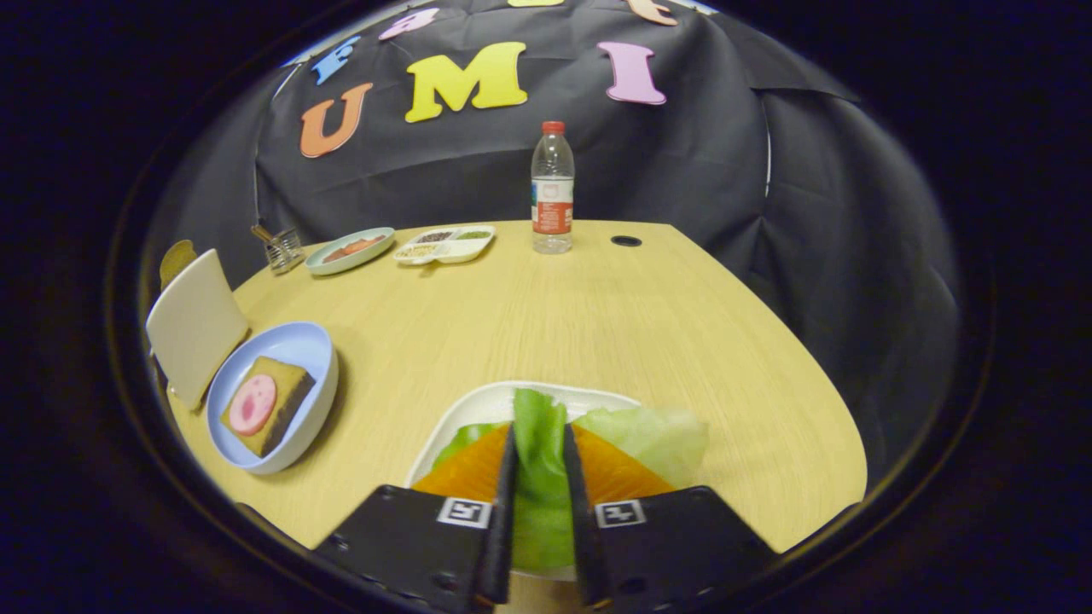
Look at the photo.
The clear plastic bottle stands 8.4 inches high.
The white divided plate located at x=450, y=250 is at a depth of 16.3 inches.
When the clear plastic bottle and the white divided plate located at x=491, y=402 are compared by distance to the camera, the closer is the white divided plate.
